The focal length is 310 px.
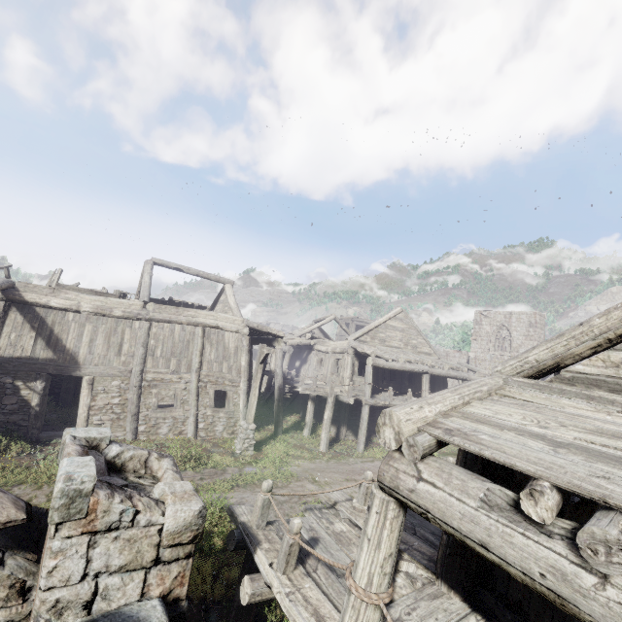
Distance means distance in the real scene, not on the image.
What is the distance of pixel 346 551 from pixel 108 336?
1242 cm

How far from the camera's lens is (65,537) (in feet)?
9.20

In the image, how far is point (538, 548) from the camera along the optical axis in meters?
2.25

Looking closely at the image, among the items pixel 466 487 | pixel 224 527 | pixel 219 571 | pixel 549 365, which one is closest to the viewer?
pixel 466 487

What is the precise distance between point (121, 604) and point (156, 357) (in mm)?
12069

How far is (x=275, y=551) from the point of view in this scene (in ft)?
15.7

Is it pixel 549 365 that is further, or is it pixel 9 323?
pixel 9 323

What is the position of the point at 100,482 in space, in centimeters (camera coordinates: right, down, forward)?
(-209, 170, 309)

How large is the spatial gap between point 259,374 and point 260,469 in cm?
399

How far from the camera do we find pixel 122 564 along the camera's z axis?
306cm

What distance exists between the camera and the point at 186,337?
48.4 ft

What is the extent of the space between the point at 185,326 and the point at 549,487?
14.6 m

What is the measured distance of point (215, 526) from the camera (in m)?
7.71

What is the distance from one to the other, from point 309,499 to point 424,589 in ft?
21.2

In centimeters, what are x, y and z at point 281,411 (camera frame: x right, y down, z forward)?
(-160, 544, 1681)

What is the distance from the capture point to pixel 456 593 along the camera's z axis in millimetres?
4285

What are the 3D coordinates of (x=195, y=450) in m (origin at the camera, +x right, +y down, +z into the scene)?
(-4.49, 5.43, 12.12)

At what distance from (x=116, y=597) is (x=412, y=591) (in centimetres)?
396

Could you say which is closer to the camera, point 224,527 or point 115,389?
point 224,527

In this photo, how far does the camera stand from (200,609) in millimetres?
5750

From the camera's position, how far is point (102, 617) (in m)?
2.82

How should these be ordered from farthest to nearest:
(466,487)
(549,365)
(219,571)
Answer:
(219,571) → (549,365) → (466,487)

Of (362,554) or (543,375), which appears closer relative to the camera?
(362,554)
